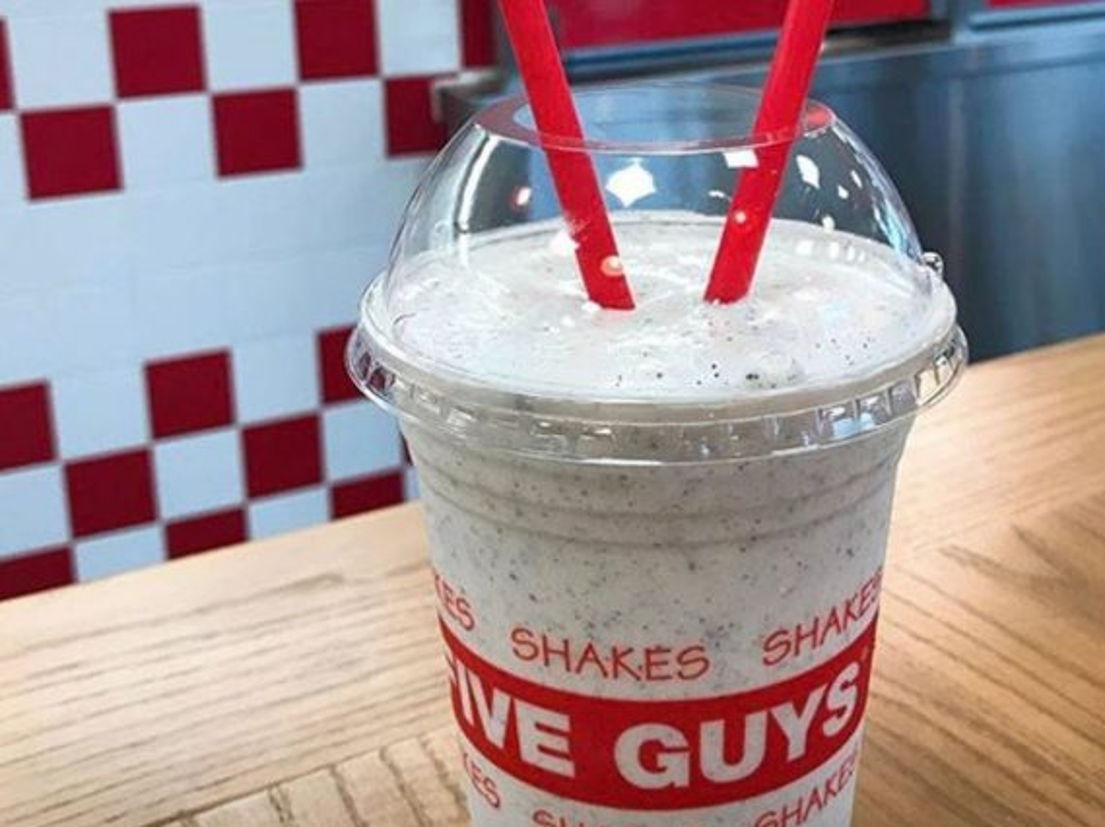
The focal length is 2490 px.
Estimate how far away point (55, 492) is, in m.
2.811
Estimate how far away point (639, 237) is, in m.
1.247
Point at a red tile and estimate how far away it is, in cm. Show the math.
Pixel: (70, 152)
Opposite edges: (24, 152), (115, 150)
Apparent size = sqrt((115 - 24)**2 + (152 - 150)**2) = 91 px
Actual size ~ 9.8 cm
Distance from the camera = focal length * actual size / apparent size = 2490 * 9.8 / 91 = 268.2 cm
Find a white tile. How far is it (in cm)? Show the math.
Pixel: (61, 59)
Opposite edges: (12, 59), (111, 59)
Apparent size = 111 - 12 = 99 px
Actual size ~ 10.4 cm
Distance from the camera = focal length * actual size / apparent size = 2490 * 10.4 / 99 = 261.6 cm
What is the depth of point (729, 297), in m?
1.173
